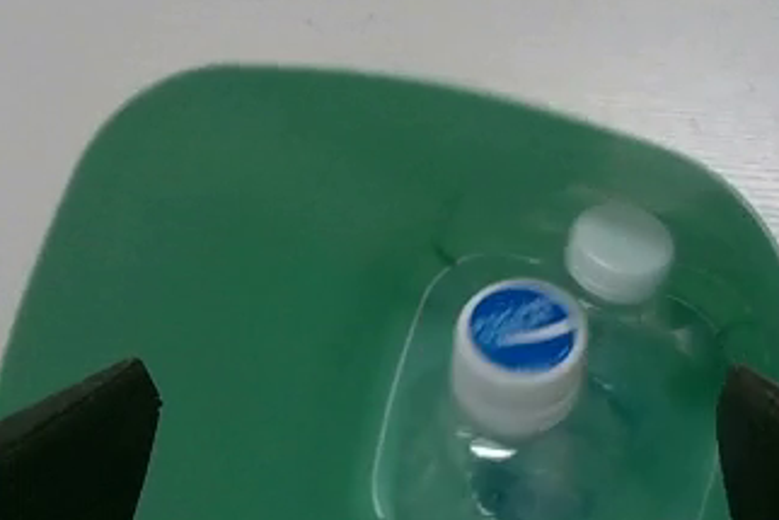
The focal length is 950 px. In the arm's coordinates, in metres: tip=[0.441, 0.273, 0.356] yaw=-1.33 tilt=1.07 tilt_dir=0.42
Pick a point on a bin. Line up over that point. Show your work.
Bin: pixel (206, 291)
Spot straight below the gripper: (662, 414)
Error right in the picture ≈ -0.134 m
Error up in the picture ≈ 0.039 m
Picture right, in the arm's axes = (cos(yaw), sin(yaw)) = (cos(-1.33), sin(-1.33)) = (0.238, -0.971)
Picture up, in the arm's axes = (-sin(yaw), cos(yaw)) = (0.971, 0.238)
Move = error right × picture right + error up × picture up = -0.134 × (0.238, -0.971) + 0.039 × (0.971, 0.238) = (0.006, 0.139) m
New position = tip + move = (0.441, 0.273) + (0.006, 0.139) = (0.447, 0.412) m
Length of the move = √(0.006² + 0.139²) = 0.139 m
Lined up already (within 0.02 m)? 0.139 ≥ 0.02, so no
